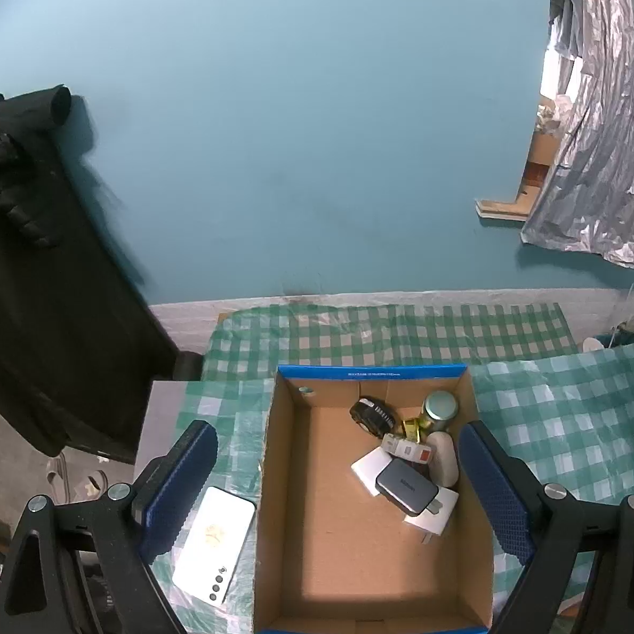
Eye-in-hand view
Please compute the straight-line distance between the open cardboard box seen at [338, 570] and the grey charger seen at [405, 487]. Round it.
0.14 m.
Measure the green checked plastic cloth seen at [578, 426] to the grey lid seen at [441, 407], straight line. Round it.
0.26 m.
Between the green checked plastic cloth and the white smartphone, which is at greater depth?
The green checked plastic cloth.
